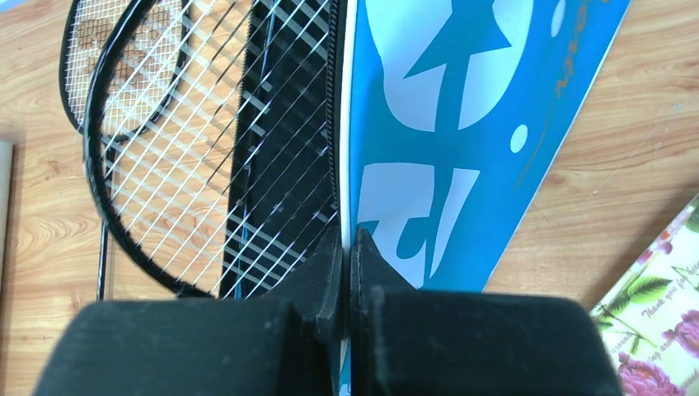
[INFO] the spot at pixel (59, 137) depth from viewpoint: 44.5 centimetres
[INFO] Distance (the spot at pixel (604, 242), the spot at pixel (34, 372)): 62.6 centimetres
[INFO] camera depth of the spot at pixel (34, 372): 43.6 centimetres
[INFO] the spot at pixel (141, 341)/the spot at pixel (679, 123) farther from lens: The spot at pixel (679, 123)
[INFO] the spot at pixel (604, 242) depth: 23.9 centimetres
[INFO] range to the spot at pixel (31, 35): 47.8 centimetres
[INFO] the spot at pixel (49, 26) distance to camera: 46.6 centimetres
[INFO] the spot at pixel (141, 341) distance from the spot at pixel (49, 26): 62.2 centimetres
